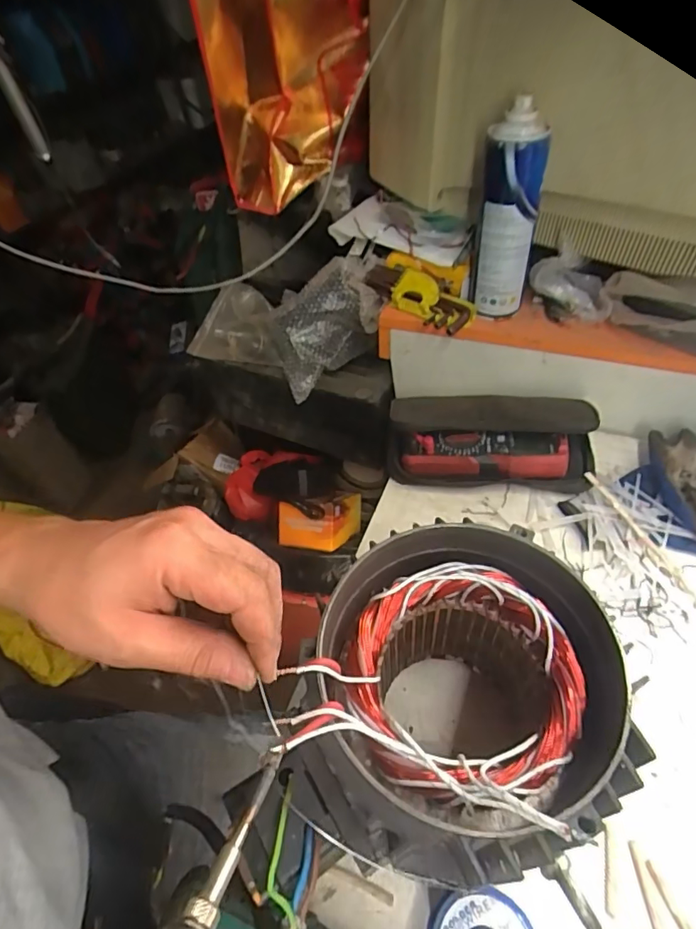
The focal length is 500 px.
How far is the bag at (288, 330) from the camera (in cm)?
77.4
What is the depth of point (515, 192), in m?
0.521
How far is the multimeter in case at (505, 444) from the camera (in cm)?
59.4
